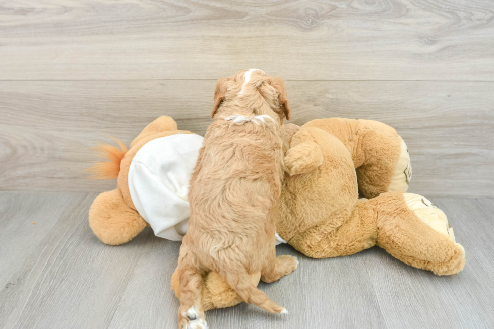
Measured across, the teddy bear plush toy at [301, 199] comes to 26.1 cm.
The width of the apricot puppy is 10.5 cm.
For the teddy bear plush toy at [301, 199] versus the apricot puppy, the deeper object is the teddy bear plush toy.
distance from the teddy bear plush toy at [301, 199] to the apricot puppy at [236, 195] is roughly 12.4 cm
